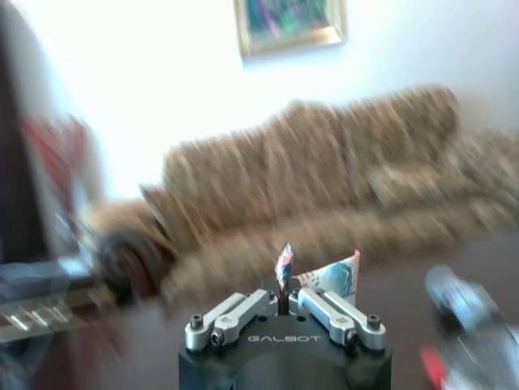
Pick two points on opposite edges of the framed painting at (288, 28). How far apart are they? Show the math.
Actual size ≈ 82.0 cm
Opposite edges: (238, 28), (345, 28)
Size in pixels = 345 - 238 = 107 px
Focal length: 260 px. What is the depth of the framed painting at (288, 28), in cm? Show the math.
Depth = focal length · actual size / size in pixels = 260 · 82.0 / 107 = 199.3 cm
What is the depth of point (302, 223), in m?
1.46
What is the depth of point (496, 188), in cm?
125.0
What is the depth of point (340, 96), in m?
2.05
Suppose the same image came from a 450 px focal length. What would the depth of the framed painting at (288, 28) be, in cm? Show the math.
Depth = focal length · actual size / size in pixels = 450 · 82.0 / 107 = 344.9 cm
